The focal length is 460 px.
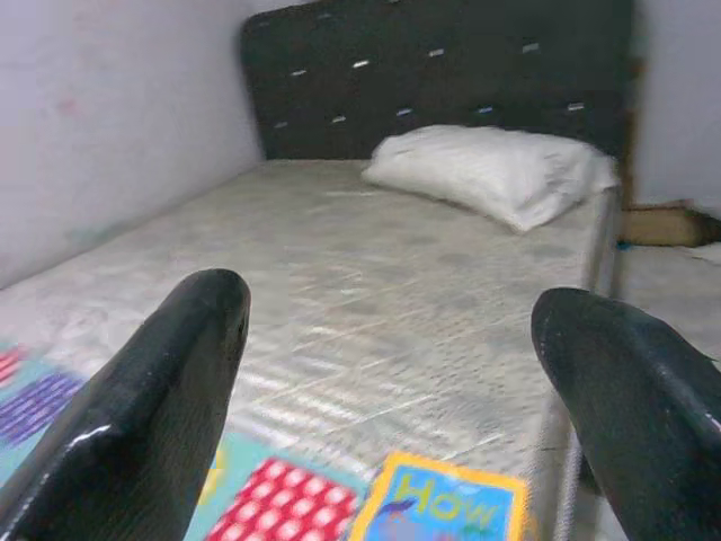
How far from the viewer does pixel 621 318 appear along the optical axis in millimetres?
76

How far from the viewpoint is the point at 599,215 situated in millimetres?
1010

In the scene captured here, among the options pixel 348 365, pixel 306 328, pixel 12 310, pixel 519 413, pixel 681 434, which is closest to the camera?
pixel 681 434

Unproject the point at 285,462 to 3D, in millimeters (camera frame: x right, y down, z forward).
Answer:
(-97, 228, 541)

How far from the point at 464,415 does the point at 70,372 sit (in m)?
0.65

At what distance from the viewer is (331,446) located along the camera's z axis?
55.4 cm

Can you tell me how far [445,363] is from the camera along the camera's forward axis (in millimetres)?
654

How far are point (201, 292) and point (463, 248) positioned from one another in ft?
2.96

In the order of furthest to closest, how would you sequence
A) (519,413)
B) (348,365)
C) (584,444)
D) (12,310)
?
(12,310) → (348,365) → (519,413) → (584,444)

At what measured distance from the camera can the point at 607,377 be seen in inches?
2.99

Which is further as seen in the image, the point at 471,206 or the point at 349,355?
the point at 471,206

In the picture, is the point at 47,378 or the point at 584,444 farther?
the point at 47,378

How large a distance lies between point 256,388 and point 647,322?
646mm

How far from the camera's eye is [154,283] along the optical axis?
1029 millimetres

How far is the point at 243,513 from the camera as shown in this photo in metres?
0.49

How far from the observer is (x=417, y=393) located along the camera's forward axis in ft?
2.00

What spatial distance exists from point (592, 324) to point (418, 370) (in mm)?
585

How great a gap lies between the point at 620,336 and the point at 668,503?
0.078ft

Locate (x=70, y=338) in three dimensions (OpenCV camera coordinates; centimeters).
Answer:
(-56.5, 12.9, 86.3)

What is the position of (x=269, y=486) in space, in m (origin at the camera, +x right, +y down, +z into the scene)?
(-0.110, 0.243, 0.514)

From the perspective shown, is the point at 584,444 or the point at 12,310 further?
the point at 12,310

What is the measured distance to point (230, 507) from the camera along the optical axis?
0.50 metres

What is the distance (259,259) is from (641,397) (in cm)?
103.2
